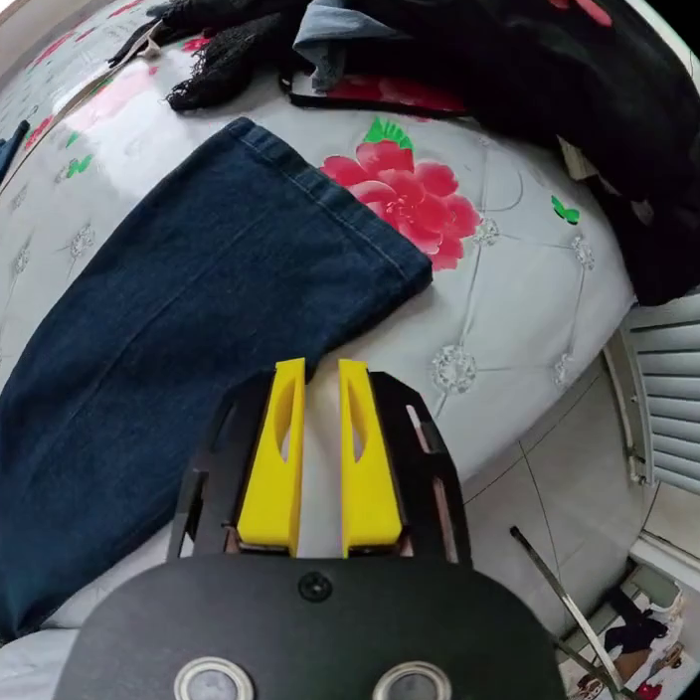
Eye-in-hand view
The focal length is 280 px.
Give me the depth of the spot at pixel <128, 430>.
174 millimetres
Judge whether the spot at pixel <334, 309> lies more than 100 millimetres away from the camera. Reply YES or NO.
YES
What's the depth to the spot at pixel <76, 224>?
194 millimetres
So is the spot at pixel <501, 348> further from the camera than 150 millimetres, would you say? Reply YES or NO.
YES
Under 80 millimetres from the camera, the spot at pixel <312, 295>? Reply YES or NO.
NO
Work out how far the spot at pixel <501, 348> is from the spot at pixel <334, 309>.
139 millimetres
